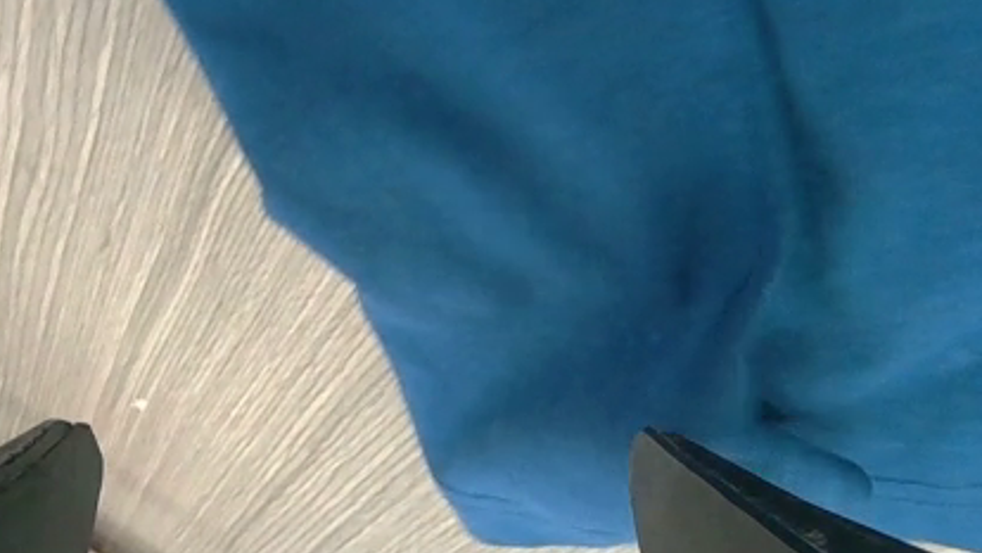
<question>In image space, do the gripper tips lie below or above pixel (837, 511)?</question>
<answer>above</answer>
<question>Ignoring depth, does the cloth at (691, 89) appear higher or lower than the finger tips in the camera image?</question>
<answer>higher</answer>
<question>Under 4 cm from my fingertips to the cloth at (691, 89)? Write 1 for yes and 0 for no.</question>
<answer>0</answer>
